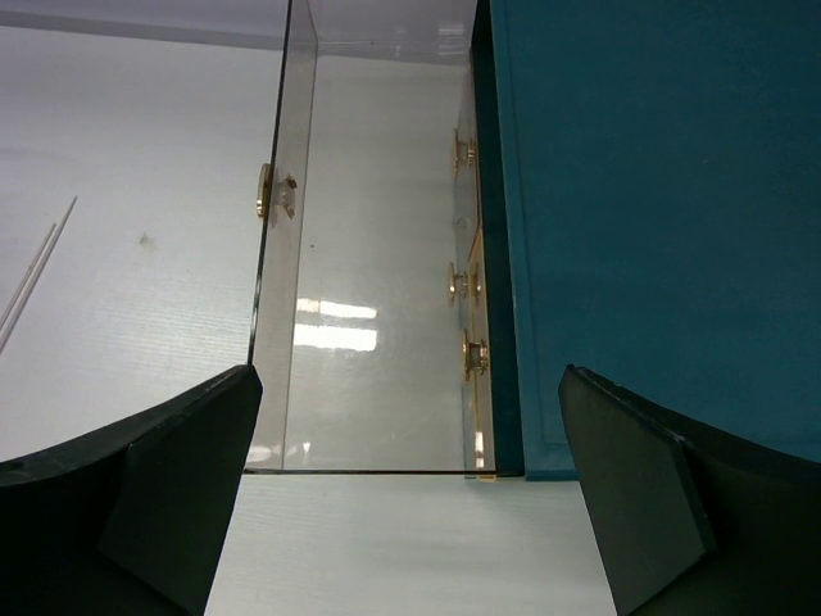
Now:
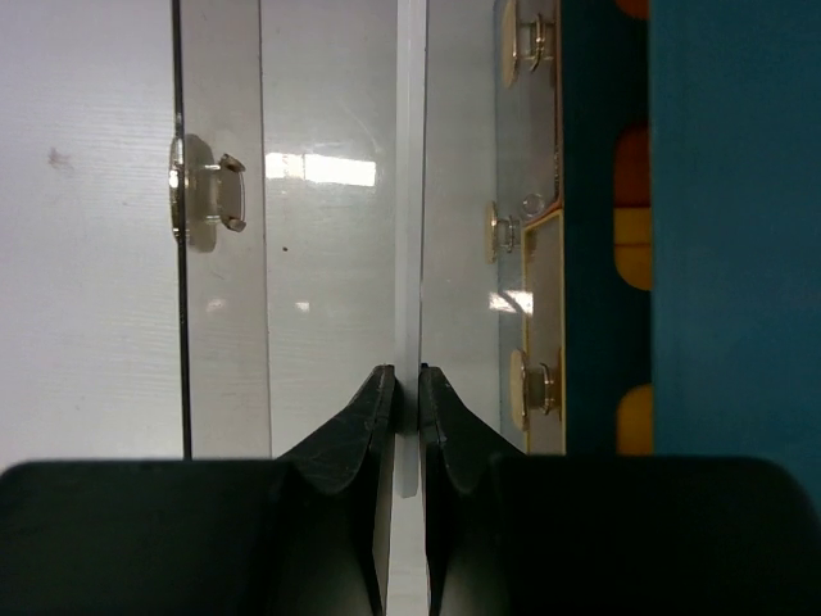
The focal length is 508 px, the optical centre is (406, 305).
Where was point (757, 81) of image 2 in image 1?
[551, 132]
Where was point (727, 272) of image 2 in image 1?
[545, 210]
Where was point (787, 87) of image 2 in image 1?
[565, 135]
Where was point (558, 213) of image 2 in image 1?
[480, 231]
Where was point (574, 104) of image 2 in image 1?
[485, 174]
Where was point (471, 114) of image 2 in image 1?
[439, 219]
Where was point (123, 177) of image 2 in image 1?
[190, 253]
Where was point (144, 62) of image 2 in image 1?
[217, 183]
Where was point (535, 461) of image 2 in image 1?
on the gripper
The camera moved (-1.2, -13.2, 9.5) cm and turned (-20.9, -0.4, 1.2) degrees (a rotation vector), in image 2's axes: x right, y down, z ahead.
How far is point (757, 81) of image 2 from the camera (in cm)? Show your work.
In image 1: (551, 132)
Lens distortion: small
Corrected for the turn = (551, 132) rotated by (20.9, 0.4, -1.2) degrees = (582, -122)
Shift in y = -122 − 81 = -203 px
Pixels from centre = -122 − 305 = -427 px
Depth = (focal length × move down − pixels from centre × move ahead) ÷ shift = (508 × (-13.2) − (-427) × 9.5) ÷ (-203) = (-6705.6 − (-4056.5)) ÷ (-203) = -2649.1 ÷ (-203) = 13.0 cm
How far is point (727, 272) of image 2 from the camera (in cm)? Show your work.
In image 1: (545, 210)
Lens distortion: small
Corrected for the turn = (545, 210) rotated by (20.9, 0.4, -1.2) degrees = (566, -10)
Shift in y = -10 − 272 = -282 px
Pixels from centre = -10 − 305 = -315 px
Depth = (focal length × move down − pixels from centre × move ahead) ÷ shift = (508 × (-13.2) − (-315) × 9.5) ÷ (-282) = (-6705.6 − (-2992.5)) ÷ (-282) = -3713.1 ÷ (-282) = 13.2 cm
